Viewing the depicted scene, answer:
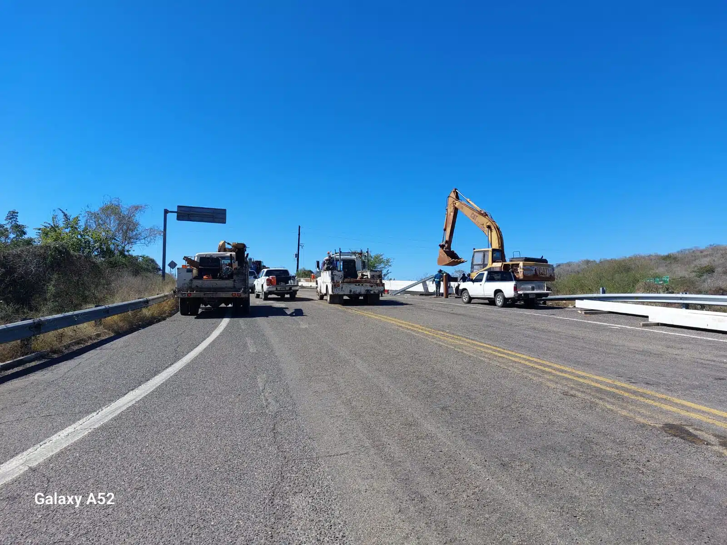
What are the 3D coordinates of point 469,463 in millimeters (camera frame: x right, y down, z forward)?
(905, 1634, 4035)

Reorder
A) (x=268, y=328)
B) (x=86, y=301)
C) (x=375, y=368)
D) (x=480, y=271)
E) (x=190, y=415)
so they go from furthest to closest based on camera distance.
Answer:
(x=480, y=271) → (x=86, y=301) → (x=268, y=328) → (x=375, y=368) → (x=190, y=415)

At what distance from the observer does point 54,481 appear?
3762 millimetres

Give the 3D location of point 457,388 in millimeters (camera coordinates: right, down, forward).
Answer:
(1322, 1634, 6629)

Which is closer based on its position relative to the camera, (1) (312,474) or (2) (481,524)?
(2) (481,524)

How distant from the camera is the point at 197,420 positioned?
5254 mm

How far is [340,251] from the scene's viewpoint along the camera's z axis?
26625 millimetres

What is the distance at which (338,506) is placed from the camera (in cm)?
333

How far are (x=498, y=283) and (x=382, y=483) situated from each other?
20951 mm

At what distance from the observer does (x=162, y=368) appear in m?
8.12

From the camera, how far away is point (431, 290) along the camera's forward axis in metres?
38.6

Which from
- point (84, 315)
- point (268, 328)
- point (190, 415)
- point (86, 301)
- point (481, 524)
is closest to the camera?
point (481, 524)

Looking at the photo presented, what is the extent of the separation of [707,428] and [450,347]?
18.1ft

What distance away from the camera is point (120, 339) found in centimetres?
1214

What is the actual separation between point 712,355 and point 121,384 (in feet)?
34.7

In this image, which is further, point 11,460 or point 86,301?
point 86,301

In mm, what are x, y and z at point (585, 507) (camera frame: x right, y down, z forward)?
(1557, 1643, 3311)

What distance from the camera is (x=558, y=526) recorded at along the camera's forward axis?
10.1ft

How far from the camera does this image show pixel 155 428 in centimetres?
497

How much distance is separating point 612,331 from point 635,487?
1054cm

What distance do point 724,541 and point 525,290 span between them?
20180 mm

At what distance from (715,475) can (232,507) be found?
376cm
